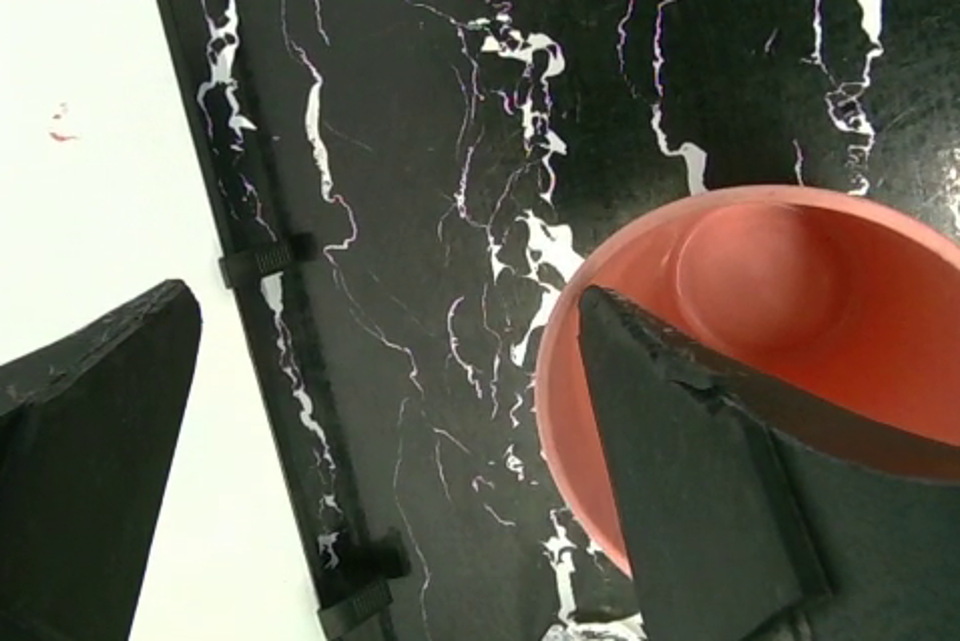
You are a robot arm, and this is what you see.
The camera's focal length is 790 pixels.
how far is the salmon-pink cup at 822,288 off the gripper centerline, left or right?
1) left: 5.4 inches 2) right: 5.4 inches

2)

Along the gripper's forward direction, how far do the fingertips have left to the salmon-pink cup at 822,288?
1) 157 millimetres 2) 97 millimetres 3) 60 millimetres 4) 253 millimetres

3)

